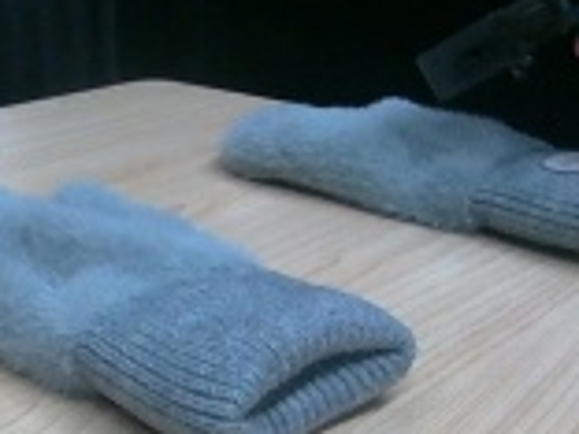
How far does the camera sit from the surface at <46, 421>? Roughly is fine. 9 in.
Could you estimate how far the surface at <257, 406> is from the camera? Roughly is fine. 8 in.
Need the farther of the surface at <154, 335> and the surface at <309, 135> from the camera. The surface at <309, 135>.
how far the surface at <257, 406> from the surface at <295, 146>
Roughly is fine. 9 in.
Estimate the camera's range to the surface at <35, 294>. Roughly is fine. 10 in.
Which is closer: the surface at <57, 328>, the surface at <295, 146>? The surface at <57, 328>.
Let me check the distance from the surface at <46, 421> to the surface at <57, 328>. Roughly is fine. 1 in.
